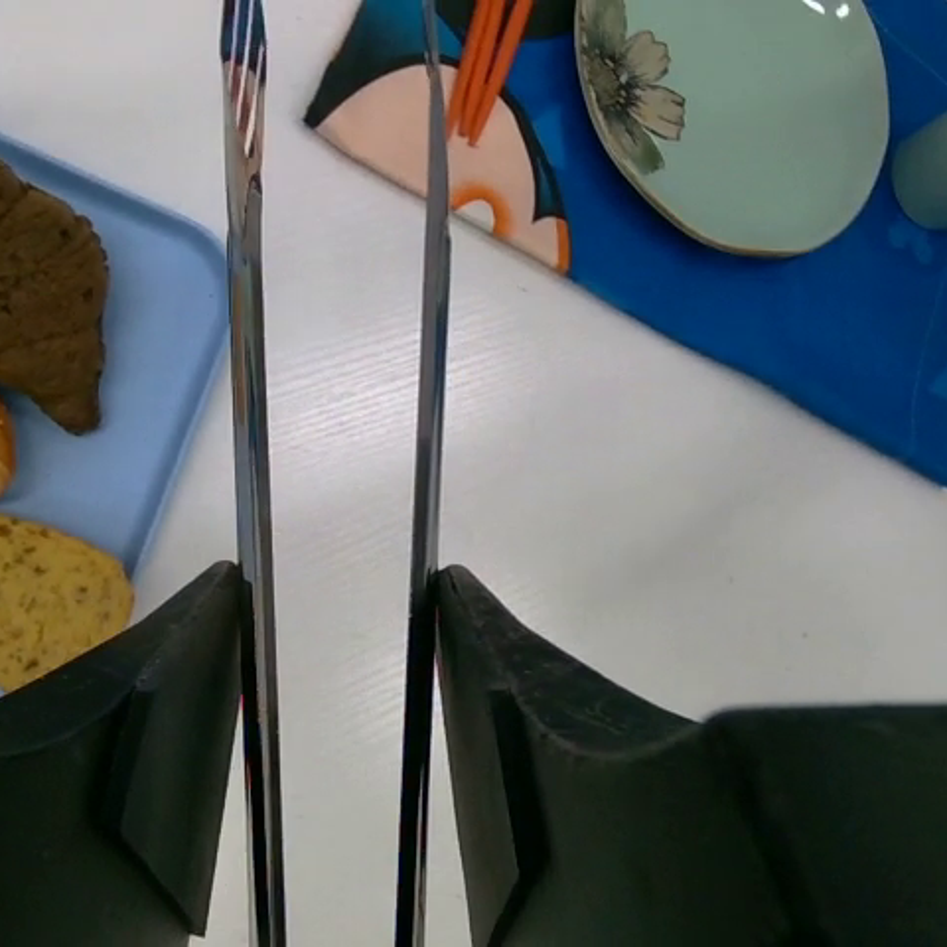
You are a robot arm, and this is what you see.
the blue placemat at <873, 330> camera depth (centimetres) ... 44
the blue placemat at <873, 330> side relative to gripper (left/right) ... right
gripper approach offset of the pale green plate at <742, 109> (centimetres) ... 34
the pale green plate left/right of gripper ... right
